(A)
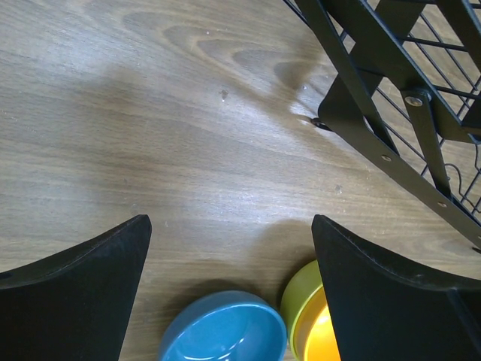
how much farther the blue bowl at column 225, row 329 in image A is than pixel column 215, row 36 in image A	7.7 centimetres.
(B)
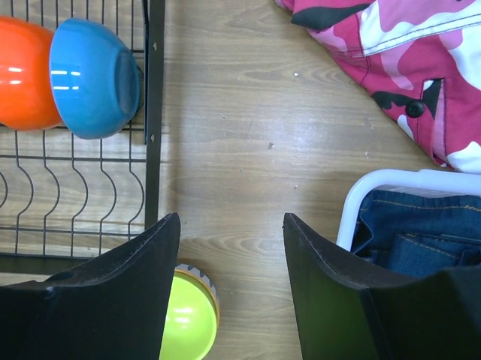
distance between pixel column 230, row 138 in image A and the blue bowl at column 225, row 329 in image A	18.6 centimetres.
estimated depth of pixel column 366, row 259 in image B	27.6 centimetres.
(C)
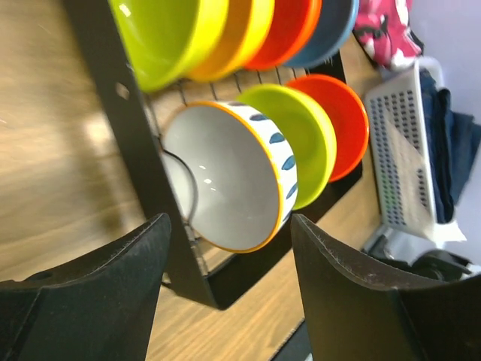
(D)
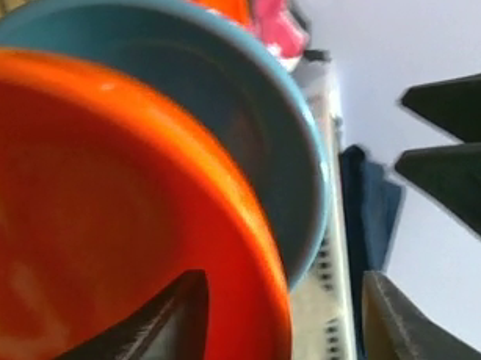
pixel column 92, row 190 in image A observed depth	20.8 centimetres.
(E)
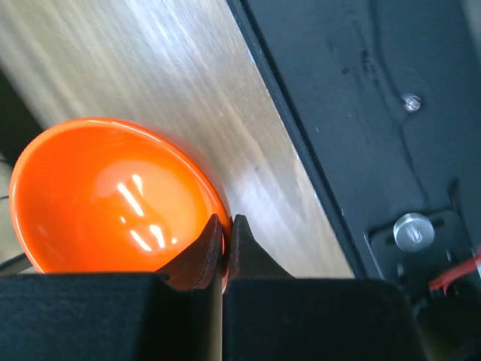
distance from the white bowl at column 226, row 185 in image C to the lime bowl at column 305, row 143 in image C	7.5 centimetres.
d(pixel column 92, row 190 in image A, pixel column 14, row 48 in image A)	9.6 centimetres.
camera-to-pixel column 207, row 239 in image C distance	23.5 centimetres.
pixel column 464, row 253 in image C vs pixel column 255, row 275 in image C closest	Pixel column 255, row 275 in image C.
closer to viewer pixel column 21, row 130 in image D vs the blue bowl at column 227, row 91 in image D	Pixel column 21, row 130 in image D.
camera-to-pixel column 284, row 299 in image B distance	38.2 centimetres.
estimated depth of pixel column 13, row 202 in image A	19.2 centimetres.
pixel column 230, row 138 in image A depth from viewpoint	23.7 centimetres.
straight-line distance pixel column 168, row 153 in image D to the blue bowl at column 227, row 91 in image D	7.5 centimetres.
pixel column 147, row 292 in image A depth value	24.9 centimetres.
